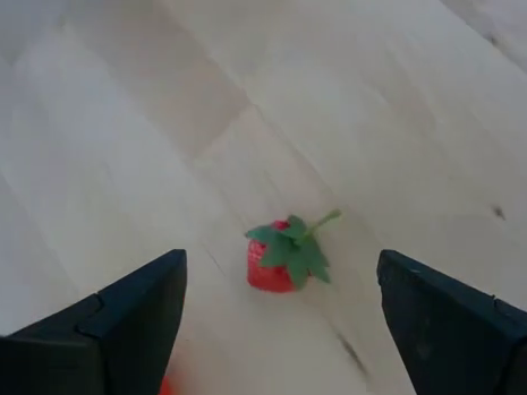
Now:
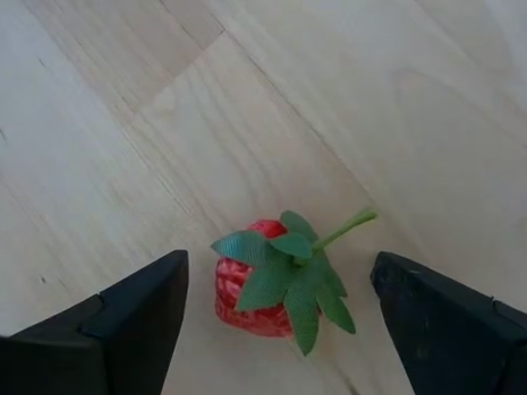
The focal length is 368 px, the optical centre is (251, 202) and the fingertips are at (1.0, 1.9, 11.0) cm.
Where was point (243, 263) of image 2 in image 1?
[263, 244]
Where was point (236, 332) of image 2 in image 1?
[258, 292]
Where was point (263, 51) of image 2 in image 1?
[276, 116]
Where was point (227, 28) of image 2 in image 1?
[253, 103]
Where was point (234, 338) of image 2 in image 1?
[255, 297]
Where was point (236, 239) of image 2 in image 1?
[259, 231]
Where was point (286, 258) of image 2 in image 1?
[289, 240]
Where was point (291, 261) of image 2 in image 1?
[292, 243]
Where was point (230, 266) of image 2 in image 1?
[256, 246]
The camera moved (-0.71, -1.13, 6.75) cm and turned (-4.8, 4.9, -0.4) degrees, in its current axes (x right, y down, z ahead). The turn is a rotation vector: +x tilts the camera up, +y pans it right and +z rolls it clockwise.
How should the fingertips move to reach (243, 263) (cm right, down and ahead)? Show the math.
Same point in image 1: (263, 244)
Lens distortion: small
With the camera's turn undone = (263, 244) rotated by (4.8, -4.9, 0.4) degrees = (231, 213)
Shift in y = 213 - 263 = -50 px
Pixels from centre = 213 - 202 = 11 px
Depth = (focal length × move down - pixels from centre × move ahead) / shift = (368 × (-1.13) - 11 × 6.75) / (-50) = (-415.84 - 74.25) / (-50) = -490.09 / (-50) = 9.8 cm
Right of the camera = (x - centre x) × depth / focal length = (243 - 251) × 9.8 / 368 = -0.2 cm
Down from the camera = (y - centre y) × depth / focal length = (263 - 202) × 9.8 / 368 = 1.6 cm
From the fingertips = (right, down, depth) - fingertips = (-0.2, 1.6, 9.8) - (1.0, 1.9, 11.0) = (-1.2, -0.3, -1.2) cm
Between the fingers? yes
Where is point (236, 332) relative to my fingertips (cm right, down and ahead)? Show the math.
Same point in image 1: (258, 292)
Lens distortion: small
With the camera's turn undone = (258, 292) rotated by (4.8, -4.9, 0.4) degrees = (226, 260)
Shift in y = 260 - 332 = -72 px
Pixels from centre = 260 - 202 = 58 px
Depth = (focal length × move down - pixels from centre × move ahead) / shift = (368 × (-1.13) - 58 × 6.75) / (-72) = (-415.84 - 391.5) / (-72) = -807.34 / (-72) = 11.2 cm
Right of the camera = (x - centre x) × depth / focal length = (236 - 251) × 11.2 / 368 = -0.5 cm
Down from the camera = (y - centre y) × depth / focal length = (332 - 202) × 11.2 / 368 = 4.0 cm
From the fingertips = (right, down, depth) - fingertips = (-0.5, 4.0, 11.2) - (1.0, 1.9, 11.0) = (-1.5, 2.1, 0.2) cm
Between the fingers? no
